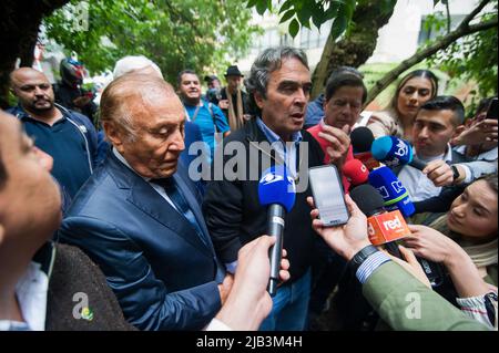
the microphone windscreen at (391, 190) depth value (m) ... 0.863
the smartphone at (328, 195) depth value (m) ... 0.790
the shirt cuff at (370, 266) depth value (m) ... 0.674
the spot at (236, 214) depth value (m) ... 1.073
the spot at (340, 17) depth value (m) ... 0.854
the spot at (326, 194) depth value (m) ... 0.792
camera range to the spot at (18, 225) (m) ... 0.483
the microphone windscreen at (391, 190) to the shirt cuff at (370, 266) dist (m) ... 0.262
